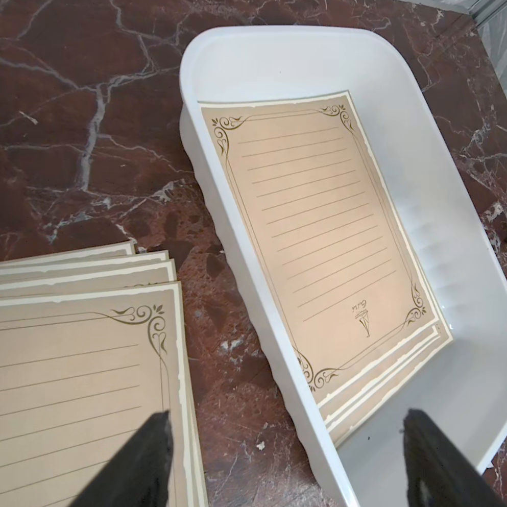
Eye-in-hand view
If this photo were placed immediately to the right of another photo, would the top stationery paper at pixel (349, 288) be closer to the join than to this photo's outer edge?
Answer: no
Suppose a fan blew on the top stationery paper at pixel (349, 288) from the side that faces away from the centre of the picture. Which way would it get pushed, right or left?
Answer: left
